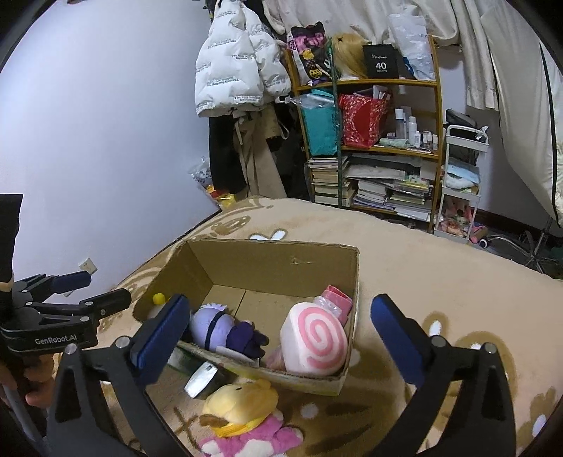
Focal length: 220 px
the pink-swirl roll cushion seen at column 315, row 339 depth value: 18 centimetres
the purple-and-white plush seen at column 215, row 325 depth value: 25 centimetres
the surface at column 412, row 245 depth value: 36 centimetres
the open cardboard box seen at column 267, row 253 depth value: 27 centimetres
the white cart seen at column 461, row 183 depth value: 66 centimetres
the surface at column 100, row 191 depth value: 84 centimetres
